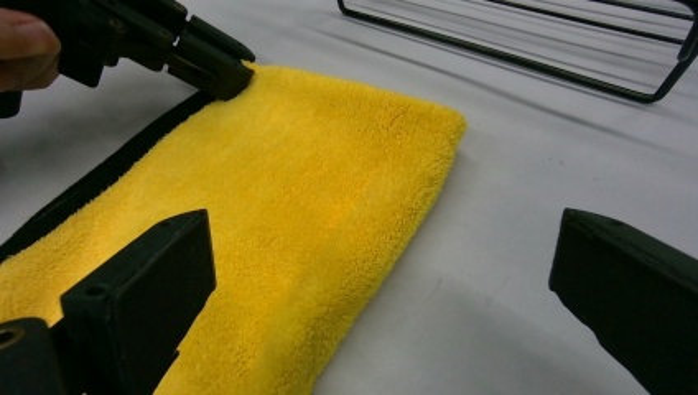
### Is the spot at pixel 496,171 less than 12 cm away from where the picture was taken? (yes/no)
no

